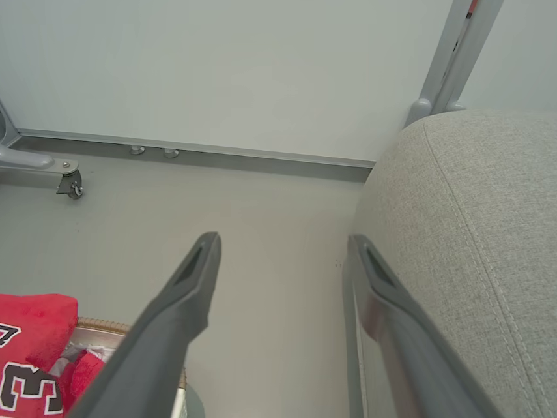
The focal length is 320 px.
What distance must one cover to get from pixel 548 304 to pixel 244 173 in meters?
0.694

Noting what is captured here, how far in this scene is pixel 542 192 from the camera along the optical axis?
269mm

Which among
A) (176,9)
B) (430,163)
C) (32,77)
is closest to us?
(430,163)

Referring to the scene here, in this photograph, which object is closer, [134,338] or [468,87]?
[134,338]

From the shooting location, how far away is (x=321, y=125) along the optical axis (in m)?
0.717

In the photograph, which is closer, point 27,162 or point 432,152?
point 432,152

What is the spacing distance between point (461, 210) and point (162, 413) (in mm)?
291

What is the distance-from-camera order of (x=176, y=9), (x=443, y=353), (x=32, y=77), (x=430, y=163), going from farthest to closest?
(x=32, y=77) → (x=176, y=9) → (x=430, y=163) → (x=443, y=353)

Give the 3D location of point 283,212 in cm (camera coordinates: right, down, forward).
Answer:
(1.2, 0.9, 73.3)

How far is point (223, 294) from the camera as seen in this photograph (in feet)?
1.896

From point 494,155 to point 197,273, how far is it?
1.091ft

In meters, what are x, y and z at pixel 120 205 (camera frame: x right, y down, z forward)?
(-0.361, -0.007, 0.727)

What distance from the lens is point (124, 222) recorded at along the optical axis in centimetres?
69.2

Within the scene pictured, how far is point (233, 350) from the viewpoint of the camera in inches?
20.08

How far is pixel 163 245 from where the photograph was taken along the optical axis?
652 mm

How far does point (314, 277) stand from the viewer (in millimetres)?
616

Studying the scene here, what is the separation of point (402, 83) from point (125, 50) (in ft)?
1.829

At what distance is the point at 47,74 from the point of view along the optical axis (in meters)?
0.683

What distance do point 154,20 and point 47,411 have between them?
62.6 centimetres

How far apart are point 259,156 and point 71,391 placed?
1.921 feet

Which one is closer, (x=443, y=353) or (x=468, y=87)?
(x=443, y=353)

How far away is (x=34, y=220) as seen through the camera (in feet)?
2.254

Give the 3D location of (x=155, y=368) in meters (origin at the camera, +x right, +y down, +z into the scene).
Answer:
(-0.025, 0.033, 0.064)
